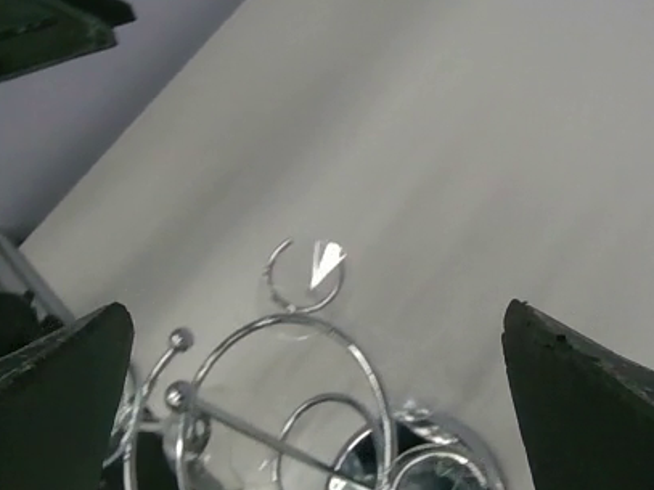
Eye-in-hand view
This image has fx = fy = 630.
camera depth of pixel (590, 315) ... 51.6 cm.
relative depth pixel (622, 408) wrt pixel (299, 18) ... -75.2 cm.
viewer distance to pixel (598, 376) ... 9.9 cm.
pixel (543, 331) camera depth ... 12.3 cm.
